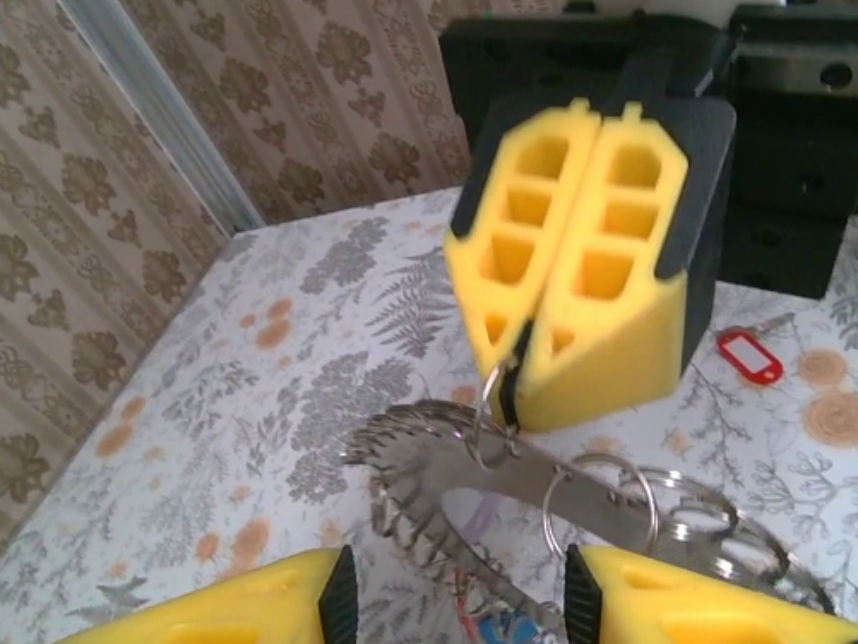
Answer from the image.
The approach-axis offset between the TCP and the red key is 314 mm.
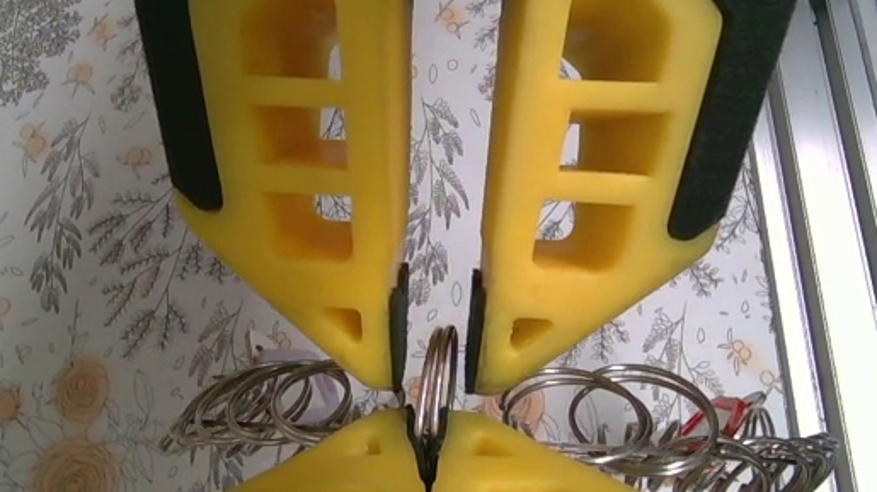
The approach-axis offset between the TCP and the aluminium rail located at (869, 223) is 194 mm.
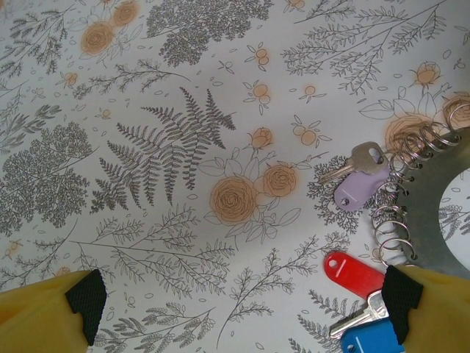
The approach-axis offset between the TCP and the blue key located at (371, 340) is 56 mm.
